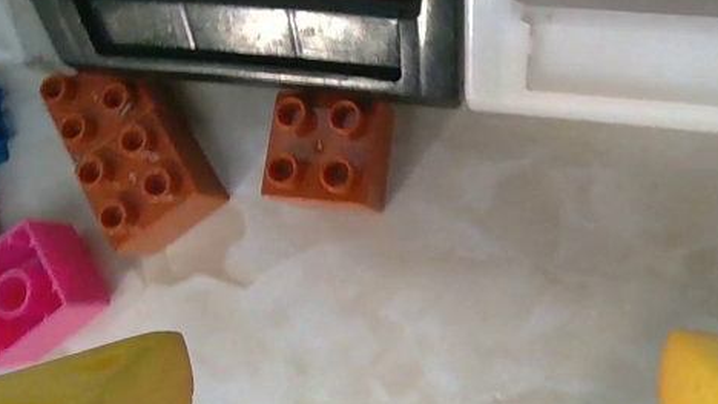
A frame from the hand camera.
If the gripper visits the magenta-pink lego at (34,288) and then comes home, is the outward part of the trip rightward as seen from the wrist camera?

no

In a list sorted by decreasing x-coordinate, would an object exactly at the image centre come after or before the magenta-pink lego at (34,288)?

before

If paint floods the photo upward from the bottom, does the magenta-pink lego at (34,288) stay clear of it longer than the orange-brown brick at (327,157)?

no

